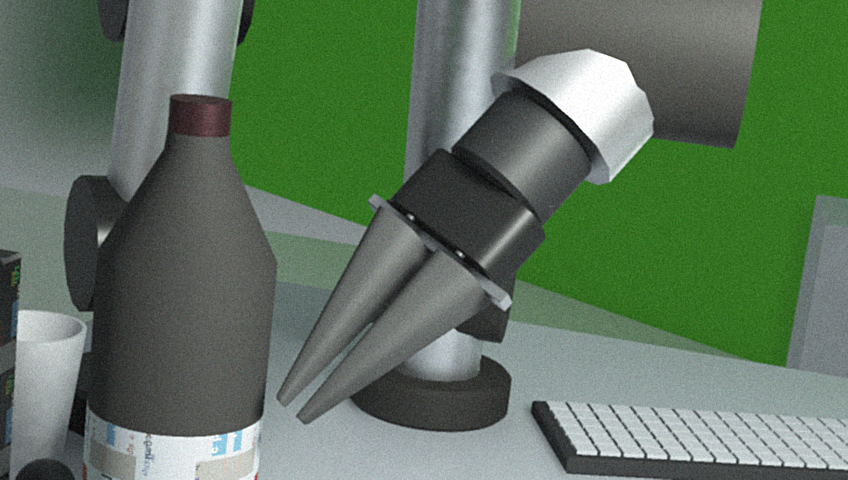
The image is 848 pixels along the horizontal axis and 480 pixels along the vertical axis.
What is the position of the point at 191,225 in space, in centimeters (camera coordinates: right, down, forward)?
(-10.9, -0.7, 67.8)

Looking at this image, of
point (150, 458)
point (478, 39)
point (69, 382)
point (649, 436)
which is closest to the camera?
point (150, 458)

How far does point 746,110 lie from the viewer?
179.53 inches

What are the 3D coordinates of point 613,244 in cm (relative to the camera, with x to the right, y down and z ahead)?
(65.1, 1.5, 497.4)

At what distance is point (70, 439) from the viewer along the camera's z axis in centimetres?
107.2

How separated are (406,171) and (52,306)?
3.357 m

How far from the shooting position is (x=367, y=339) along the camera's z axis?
27.30 inches

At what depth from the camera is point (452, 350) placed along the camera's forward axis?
1.188 meters

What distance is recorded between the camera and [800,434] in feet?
4.009

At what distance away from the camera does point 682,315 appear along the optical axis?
15.731 feet

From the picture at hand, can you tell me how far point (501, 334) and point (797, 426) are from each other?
0.274 metres

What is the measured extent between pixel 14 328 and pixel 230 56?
0.269 meters

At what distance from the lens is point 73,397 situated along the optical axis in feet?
3.395

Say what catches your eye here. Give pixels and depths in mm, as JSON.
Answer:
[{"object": "keyboard", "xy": [691, 443], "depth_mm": 1169}]

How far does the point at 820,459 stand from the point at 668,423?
12.6 cm

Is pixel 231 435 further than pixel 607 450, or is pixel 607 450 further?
pixel 607 450

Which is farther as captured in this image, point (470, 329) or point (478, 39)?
point (470, 329)

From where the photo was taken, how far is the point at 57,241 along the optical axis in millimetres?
5067
